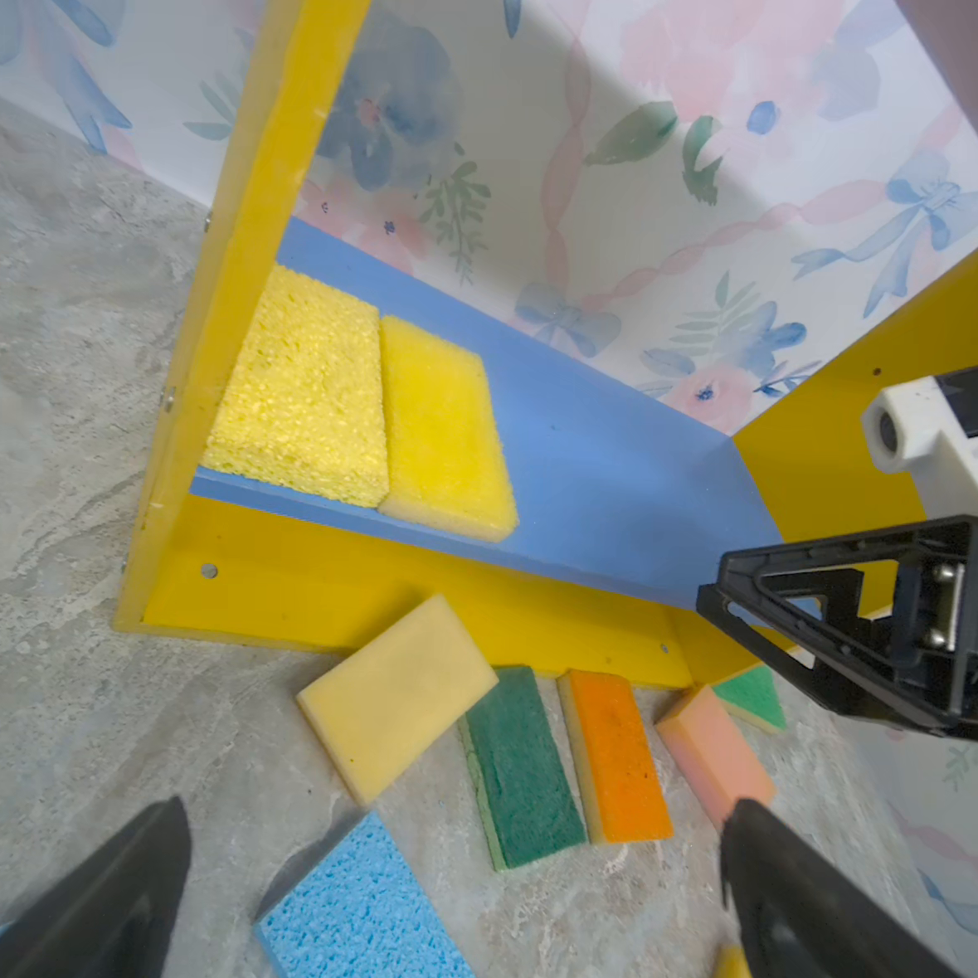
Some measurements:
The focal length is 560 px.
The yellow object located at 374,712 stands 0.039m high.
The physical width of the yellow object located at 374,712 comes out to 0.068m.
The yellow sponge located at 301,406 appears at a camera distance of 0.241m.
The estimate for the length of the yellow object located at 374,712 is 0.114m.
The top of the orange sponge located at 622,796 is 0.019m above the table.
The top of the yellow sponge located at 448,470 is 0.165m above the table.
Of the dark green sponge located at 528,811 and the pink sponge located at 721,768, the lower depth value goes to the dark green sponge.
